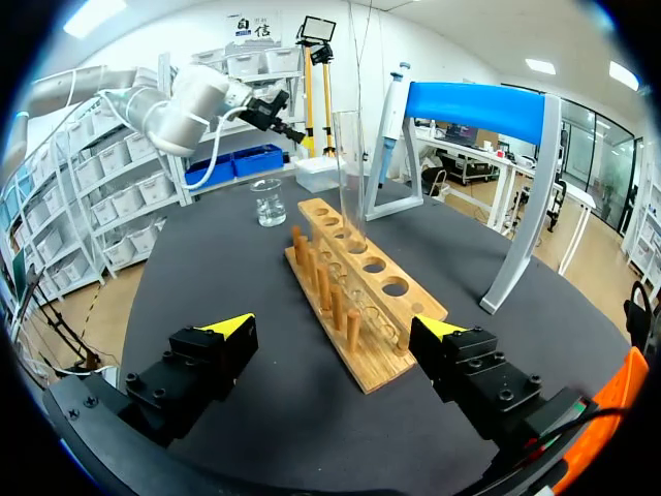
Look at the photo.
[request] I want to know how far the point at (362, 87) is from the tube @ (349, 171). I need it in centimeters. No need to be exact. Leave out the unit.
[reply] 272
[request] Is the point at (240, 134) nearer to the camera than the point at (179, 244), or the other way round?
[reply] point at (179, 244)
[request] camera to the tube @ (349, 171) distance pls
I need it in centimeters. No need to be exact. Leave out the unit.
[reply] 16
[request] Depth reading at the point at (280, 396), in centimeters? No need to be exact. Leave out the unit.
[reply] 16
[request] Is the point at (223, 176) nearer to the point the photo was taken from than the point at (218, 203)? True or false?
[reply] false
